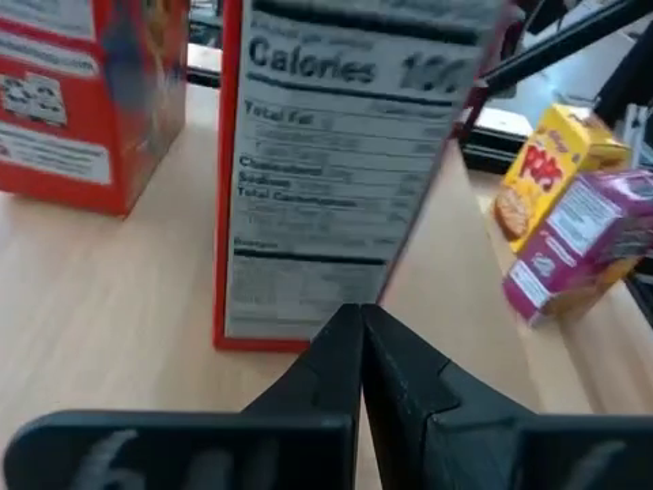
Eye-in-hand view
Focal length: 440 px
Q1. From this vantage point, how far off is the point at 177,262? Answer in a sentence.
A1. The depth of the point at 177,262 is 5.6 inches.

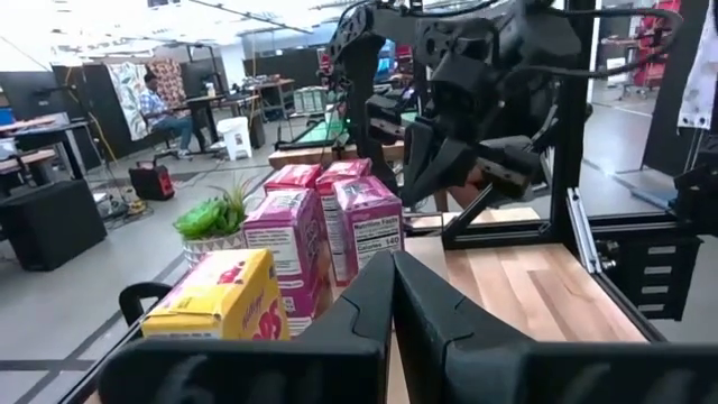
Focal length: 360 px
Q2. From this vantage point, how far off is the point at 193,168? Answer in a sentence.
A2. The depth of the point at 193,168 is 210.6 inches.

